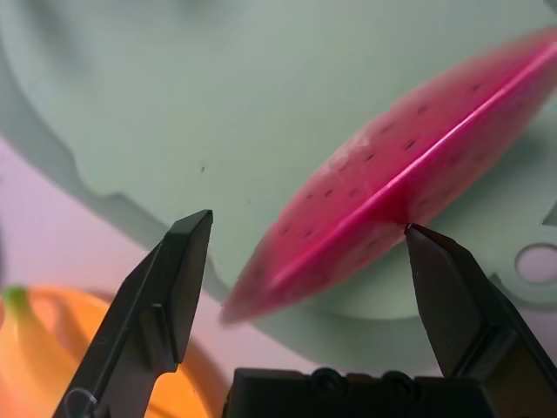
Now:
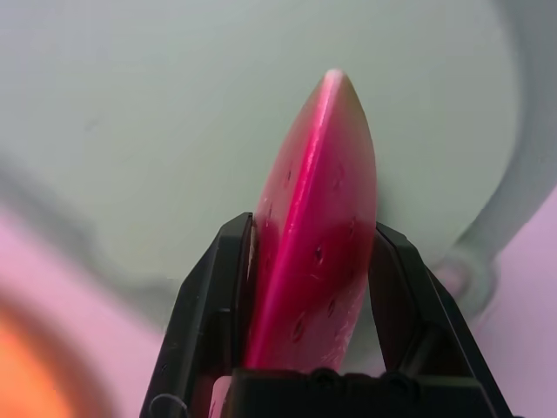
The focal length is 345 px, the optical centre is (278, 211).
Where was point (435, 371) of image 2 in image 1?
on the gripper
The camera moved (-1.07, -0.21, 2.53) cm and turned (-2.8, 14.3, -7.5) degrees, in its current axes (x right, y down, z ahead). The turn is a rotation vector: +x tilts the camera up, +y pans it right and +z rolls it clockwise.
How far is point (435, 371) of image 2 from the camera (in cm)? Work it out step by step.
Same point in image 1: it moves with the camera, so can't triangulate
Depth ≈ 8.1 cm
